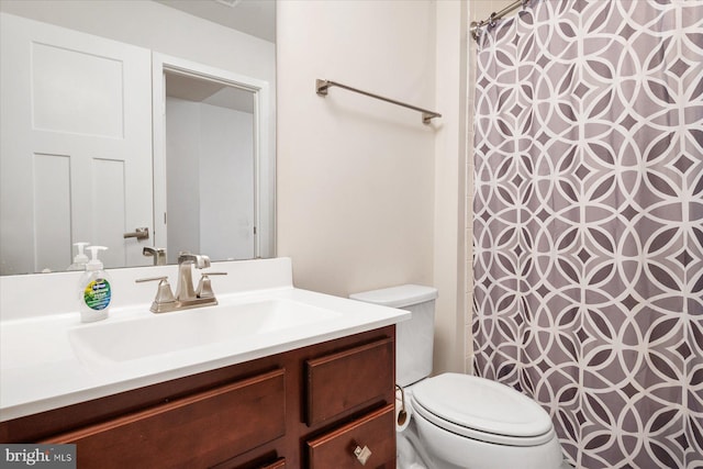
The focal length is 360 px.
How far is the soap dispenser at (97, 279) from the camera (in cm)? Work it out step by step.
Edge pixels: (96, 245), (95, 321)
Actual span ≈ 17.1 cm
Span in the image = sqrt((96 - 95)^2 + (321 - 245)^2) = 76 px
Distance from the camera = focal length * actual span / span in the image = 360 * 17.1 / 76 = 81.0 cm
